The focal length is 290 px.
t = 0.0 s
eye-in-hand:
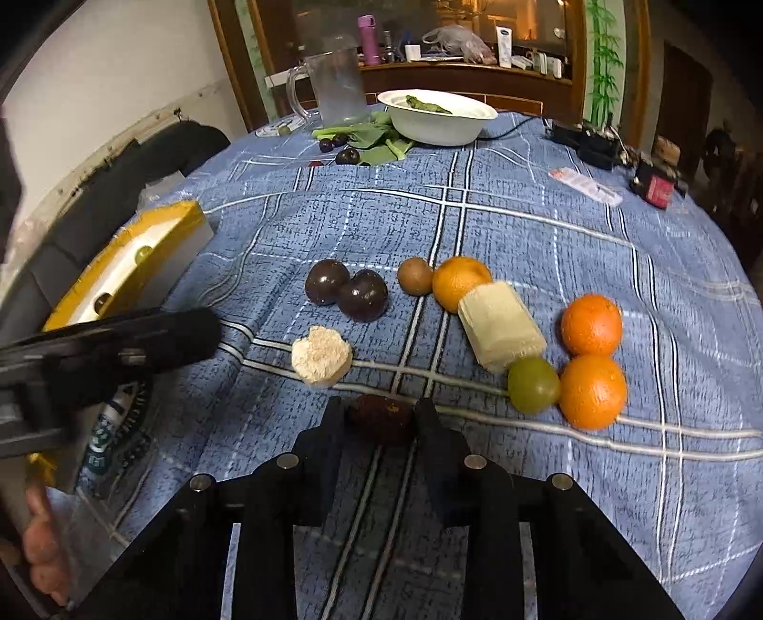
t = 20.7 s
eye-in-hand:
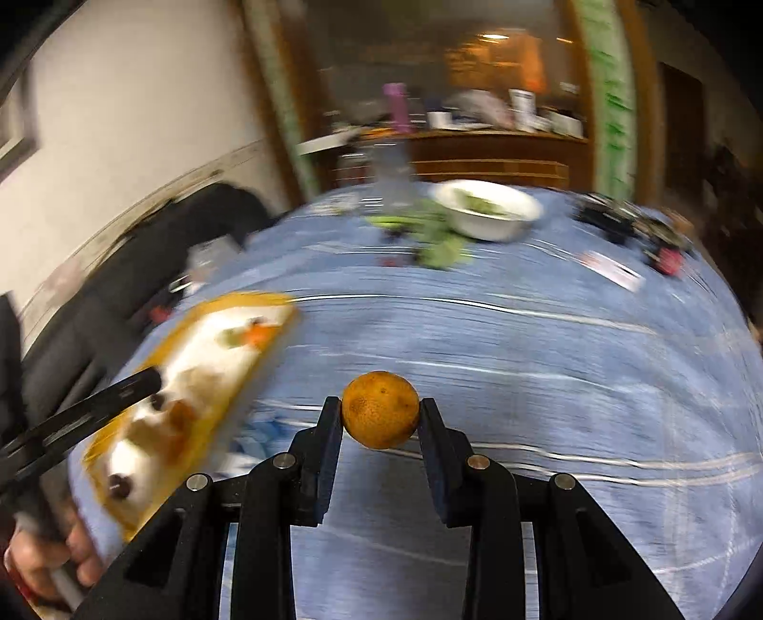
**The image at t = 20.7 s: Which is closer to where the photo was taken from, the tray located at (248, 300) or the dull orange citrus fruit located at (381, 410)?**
the dull orange citrus fruit

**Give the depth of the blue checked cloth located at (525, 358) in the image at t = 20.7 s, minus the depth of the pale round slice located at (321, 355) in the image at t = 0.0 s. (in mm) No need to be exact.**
97 mm

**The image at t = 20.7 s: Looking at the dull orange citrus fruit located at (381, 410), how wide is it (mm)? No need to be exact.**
30 mm

